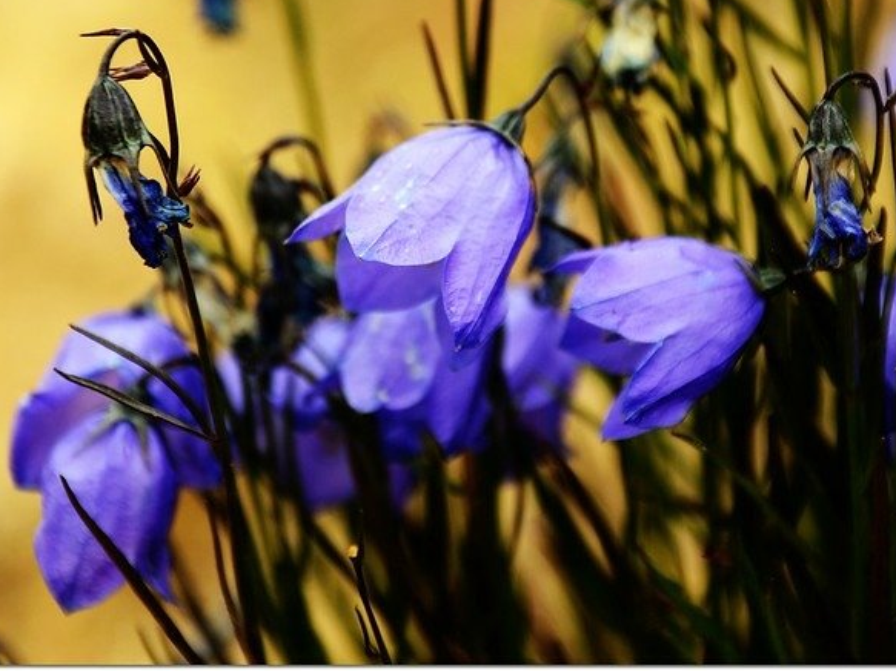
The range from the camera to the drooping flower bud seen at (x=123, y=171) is 8 inches.
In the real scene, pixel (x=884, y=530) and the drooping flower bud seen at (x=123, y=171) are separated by 3 inches, point to point.
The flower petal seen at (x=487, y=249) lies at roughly 8 inches from the camera.
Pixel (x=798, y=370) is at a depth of 9 inches.
